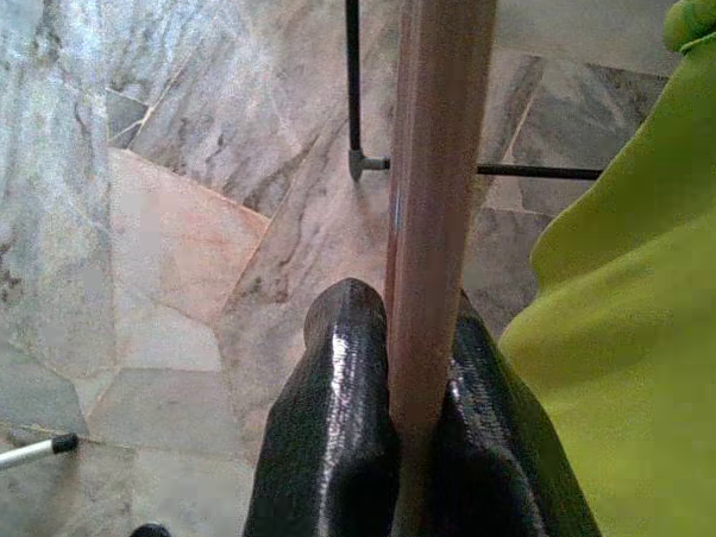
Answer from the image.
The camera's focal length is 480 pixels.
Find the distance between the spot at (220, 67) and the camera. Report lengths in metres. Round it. About 0.87 metres from the camera.
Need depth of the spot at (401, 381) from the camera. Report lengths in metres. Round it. 0.06 metres.
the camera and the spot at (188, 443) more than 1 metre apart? no
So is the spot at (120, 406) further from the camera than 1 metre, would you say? no
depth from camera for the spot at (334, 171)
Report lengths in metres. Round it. The spot at (334, 171) sits about 0.81 metres away.
